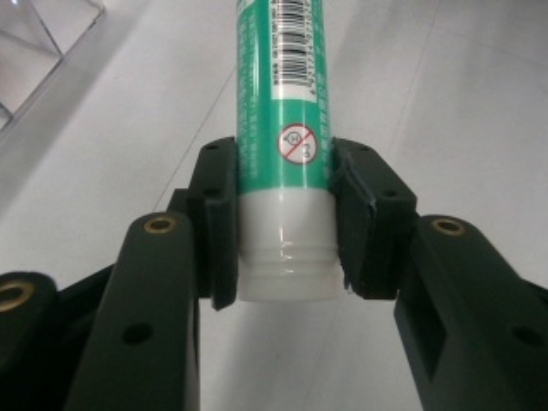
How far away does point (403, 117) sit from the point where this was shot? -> ~199 millimetres
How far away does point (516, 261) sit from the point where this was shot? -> ~176 millimetres
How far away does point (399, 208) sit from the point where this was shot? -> ~68 millimetres
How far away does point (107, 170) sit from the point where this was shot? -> ~173 millimetres
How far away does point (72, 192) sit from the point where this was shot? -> ~167 millimetres
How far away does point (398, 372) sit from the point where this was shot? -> ~153 millimetres
